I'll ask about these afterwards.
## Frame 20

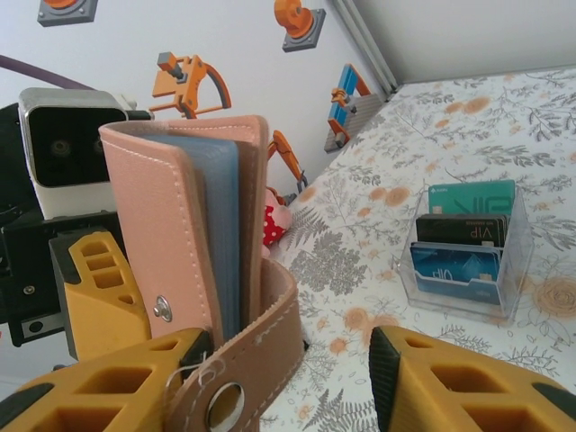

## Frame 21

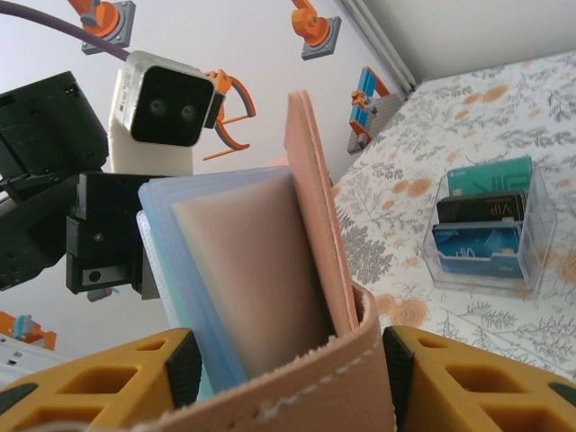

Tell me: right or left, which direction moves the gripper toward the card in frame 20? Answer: right
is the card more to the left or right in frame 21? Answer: right
